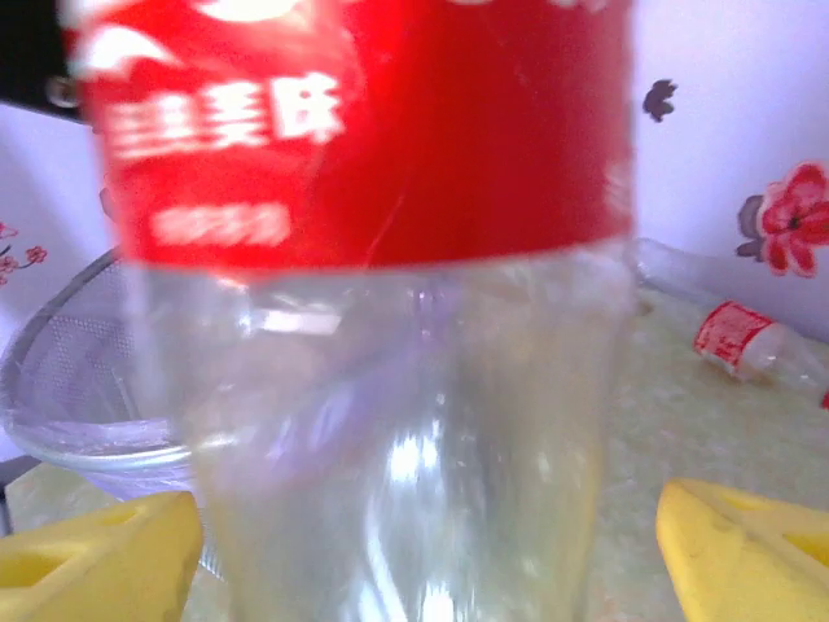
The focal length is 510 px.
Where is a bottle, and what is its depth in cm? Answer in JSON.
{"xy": [744, 342], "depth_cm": 45.2}
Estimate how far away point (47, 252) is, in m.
0.613
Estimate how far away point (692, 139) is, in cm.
50.8
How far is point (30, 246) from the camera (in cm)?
60.1
